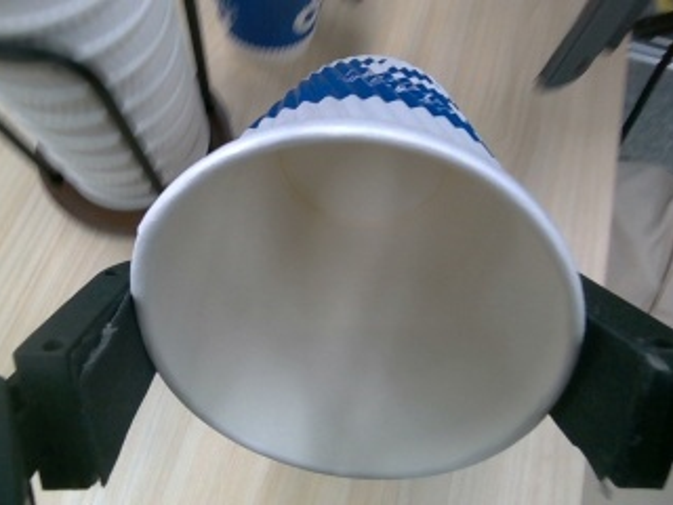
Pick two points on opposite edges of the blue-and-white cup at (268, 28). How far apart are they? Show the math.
Real size ≈ 5.0 cm
Endpoints: (228, 28), (314, 28)
Apparent size = 314 − 228 = 86 px
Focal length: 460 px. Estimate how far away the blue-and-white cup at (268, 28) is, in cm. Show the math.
Distance = focal length × real size / apparent size = 460 × 5.0 / 86 = 26.7 cm
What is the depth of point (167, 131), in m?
0.199
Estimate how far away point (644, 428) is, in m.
0.065
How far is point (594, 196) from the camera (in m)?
0.267
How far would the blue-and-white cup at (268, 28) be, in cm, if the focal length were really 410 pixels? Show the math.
Distance = focal length × real size / apparent size = 410 × 5.0 / 86 = 23.8 cm
